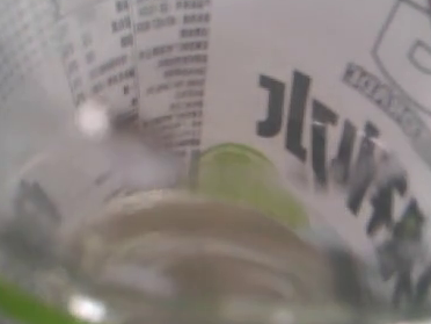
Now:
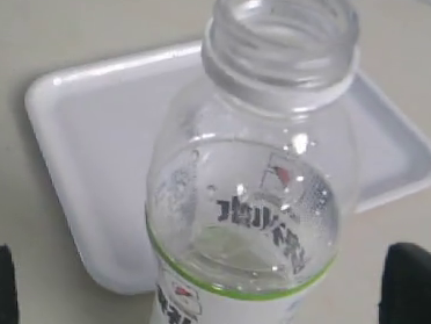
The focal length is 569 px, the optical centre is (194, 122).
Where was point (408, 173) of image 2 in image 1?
out of view
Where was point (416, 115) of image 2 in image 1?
out of view
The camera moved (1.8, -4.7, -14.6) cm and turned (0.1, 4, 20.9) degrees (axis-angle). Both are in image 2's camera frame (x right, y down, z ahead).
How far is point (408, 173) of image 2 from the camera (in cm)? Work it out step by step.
In image 1: out of view, so can't triangulate
Estimated depth ≈ 40.5 cm
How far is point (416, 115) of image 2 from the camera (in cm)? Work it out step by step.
In image 1: out of view, so can't triangulate
Estimated depth ≈ 45.3 cm
